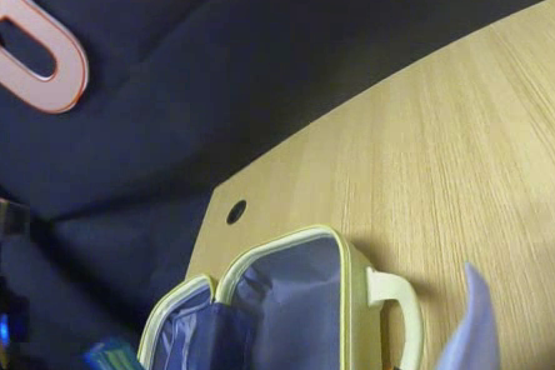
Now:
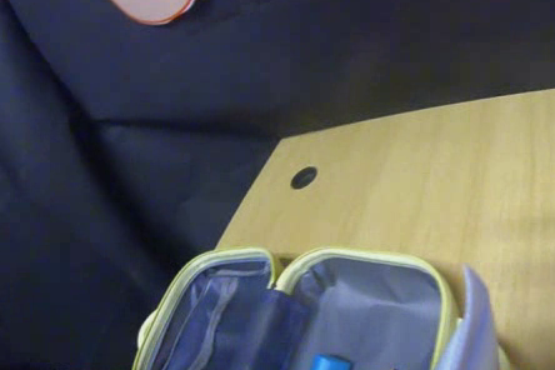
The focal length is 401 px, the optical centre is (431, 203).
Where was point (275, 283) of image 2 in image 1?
[214, 297]
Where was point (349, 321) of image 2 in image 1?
[289, 314]
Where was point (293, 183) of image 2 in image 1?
[228, 220]
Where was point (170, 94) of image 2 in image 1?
[100, 171]
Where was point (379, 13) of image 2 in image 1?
[241, 37]
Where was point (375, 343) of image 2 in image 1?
[315, 326]
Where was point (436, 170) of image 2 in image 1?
[342, 161]
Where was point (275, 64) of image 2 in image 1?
[175, 113]
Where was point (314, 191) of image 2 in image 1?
[246, 220]
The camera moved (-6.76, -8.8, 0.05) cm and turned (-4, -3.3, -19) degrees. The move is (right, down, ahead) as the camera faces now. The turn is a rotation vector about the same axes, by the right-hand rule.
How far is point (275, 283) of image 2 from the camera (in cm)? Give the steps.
Match in image 1: (214, 297)
Lens distortion: too large to triangulate
Estimated depth ≈ 42.4 cm
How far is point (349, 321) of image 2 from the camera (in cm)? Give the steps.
Match in image 1: (289, 314)
Lens distortion: too large to triangulate
Estimated depth ≈ 41.1 cm
